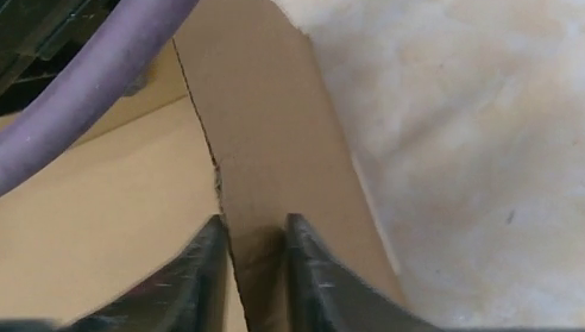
Estimate the distance between the camera and the point at (x=375, y=166). ~0.246 meters.
What distance is the point at (x=155, y=87) from the camera at? ~0.259 meters.
What is the true 3D distance from the point at (x=350, y=200) to the point at (x=155, y=87)? ~0.116 meters.
